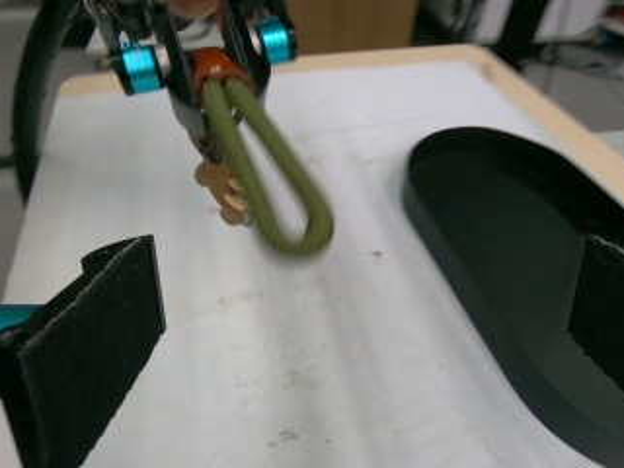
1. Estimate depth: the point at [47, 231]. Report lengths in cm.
32.8 centimetres or so.
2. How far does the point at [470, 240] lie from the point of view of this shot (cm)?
Its depth is about 33.3 centimetres.
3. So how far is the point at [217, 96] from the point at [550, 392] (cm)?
Around 22.2 centimetres.
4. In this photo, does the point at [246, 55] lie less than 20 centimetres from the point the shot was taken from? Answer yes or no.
Yes
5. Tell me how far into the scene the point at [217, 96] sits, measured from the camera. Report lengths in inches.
Looks like 5.3 inches.
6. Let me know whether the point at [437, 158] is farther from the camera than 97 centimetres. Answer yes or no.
No
